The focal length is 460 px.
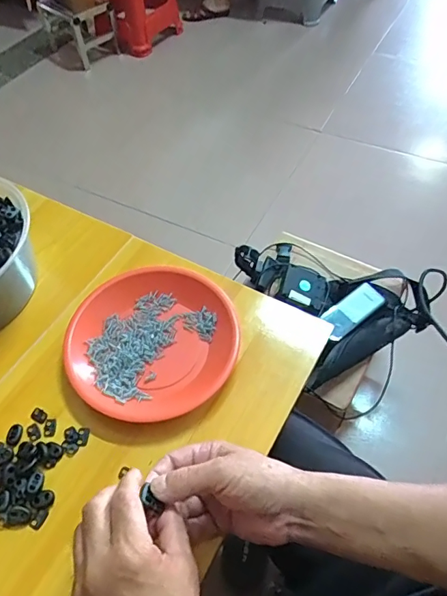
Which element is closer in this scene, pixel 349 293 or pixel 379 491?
pixel 379 491

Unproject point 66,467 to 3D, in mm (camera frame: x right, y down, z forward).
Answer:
(-159, 171, 464)

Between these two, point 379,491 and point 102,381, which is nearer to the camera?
point 379,491

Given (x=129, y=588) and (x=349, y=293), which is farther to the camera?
(x=349, y=293)

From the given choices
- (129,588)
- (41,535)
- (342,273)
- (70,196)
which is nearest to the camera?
(129,588)

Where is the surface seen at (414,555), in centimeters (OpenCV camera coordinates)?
(14.5, 19.6, 37.0)

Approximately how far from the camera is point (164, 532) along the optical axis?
36.4 cm

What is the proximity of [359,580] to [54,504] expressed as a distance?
0.950ft

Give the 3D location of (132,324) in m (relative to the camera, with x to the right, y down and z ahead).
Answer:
(-0.110, 0.032, 0.553)

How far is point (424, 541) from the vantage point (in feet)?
1.215

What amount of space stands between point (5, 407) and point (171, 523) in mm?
246

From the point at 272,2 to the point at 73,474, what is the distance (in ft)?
7.932

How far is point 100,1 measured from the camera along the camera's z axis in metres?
1.843

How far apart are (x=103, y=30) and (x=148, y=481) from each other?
2.072 metres

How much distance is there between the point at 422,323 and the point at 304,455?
46.9 centimetres

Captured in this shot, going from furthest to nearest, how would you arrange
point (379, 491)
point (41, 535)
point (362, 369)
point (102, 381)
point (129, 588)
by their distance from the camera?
point (362, 369)
point (102, 381)
point (41, 535)
point (379, 491)
point (129, 588)

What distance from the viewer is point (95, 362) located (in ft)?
1.708

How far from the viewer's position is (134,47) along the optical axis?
1.942m

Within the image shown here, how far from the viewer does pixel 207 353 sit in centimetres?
53.2

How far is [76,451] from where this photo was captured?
473 mm

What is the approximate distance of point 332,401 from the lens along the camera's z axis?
0.797m

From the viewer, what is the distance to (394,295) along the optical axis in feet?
2.945

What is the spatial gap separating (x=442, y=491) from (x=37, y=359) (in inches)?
16.85
